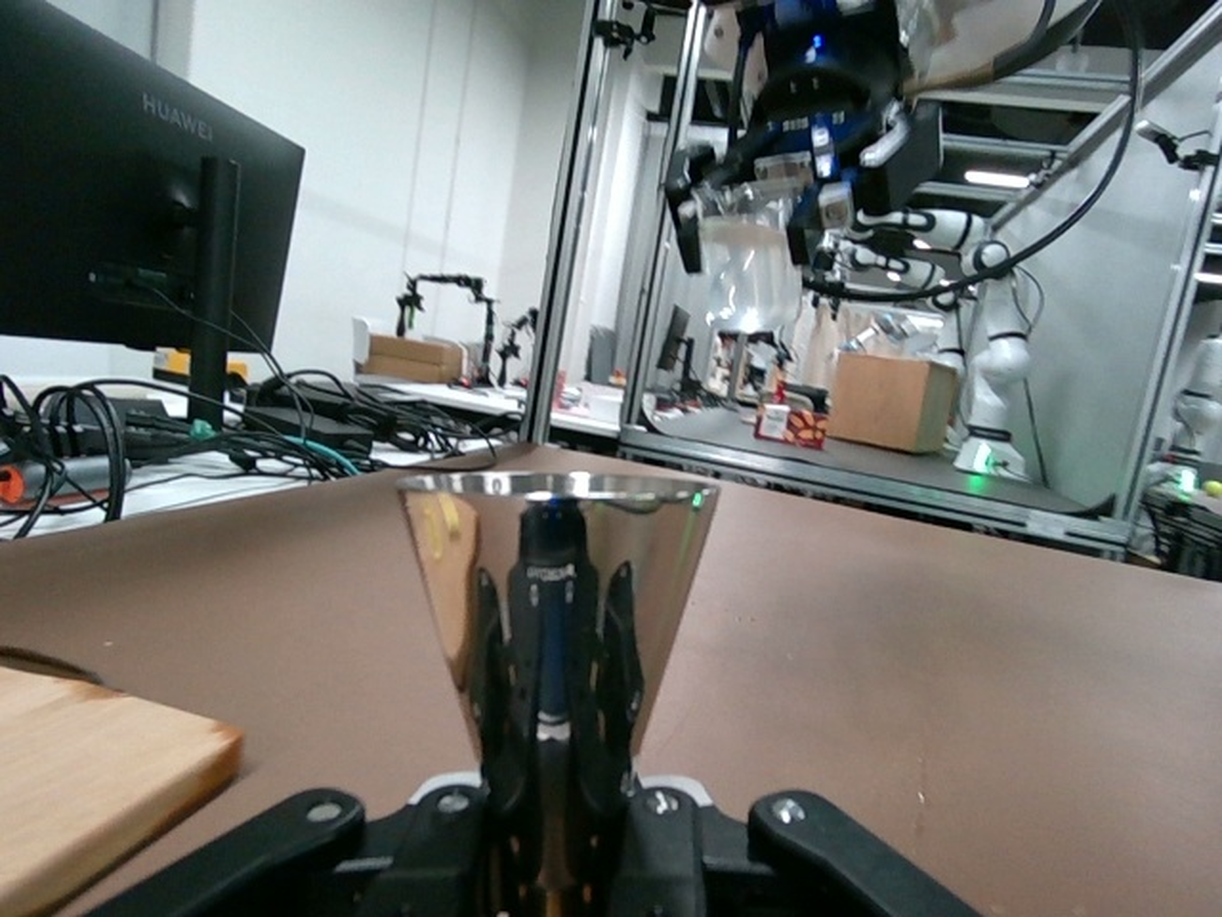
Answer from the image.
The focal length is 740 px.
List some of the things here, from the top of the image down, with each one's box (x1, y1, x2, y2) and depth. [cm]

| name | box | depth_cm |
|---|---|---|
| black computer monitor | [0, 0, 304, 426] | 83.3 |
| brown cardboard box | [361, 334, 464, 382] | 248.2 |
| wooden cutting board | [0, 667, 242, 917] | 24.7 |

